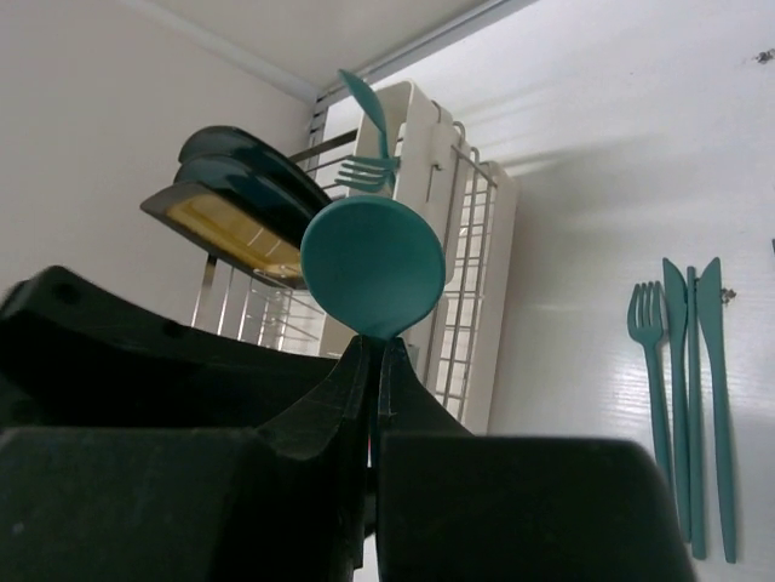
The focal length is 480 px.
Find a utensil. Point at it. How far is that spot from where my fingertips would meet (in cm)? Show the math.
Where the fingertips would meet: at (379, 348), depth ≈ 14.9 cm
Utensil: at (709, 285), depth ≈ 32.0 cm
Ahead = object depth − fingertip depth = 32.0 − 14.9 = 17.1 cm
Right of the fingertips ≈ 21.7 cm
Down from the fingertips ≈ -2.0 cm
Distance = √(ahead² + right² + down²) = √(17.1² + 21.7² + (-2.0)²) = 27.7 cm
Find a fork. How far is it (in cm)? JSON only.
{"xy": [644, 314], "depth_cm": 34.0}
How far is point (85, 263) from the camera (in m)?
0.62
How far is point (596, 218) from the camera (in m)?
0.39
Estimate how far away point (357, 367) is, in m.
0.11
